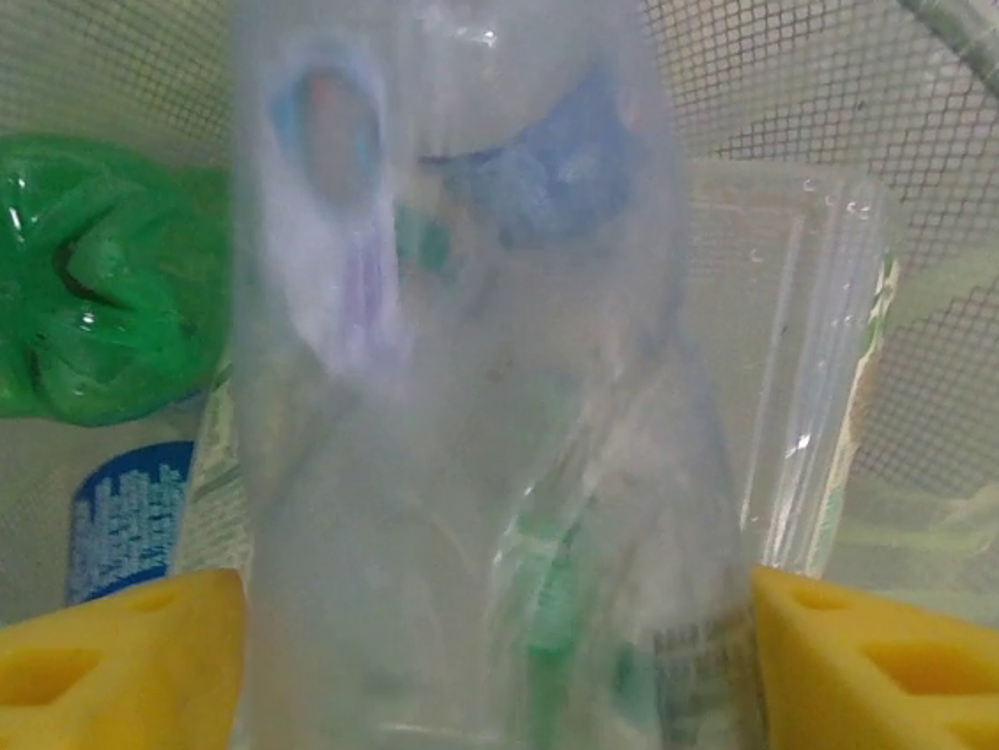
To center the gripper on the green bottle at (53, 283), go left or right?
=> left
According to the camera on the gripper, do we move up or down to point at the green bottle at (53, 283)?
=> up
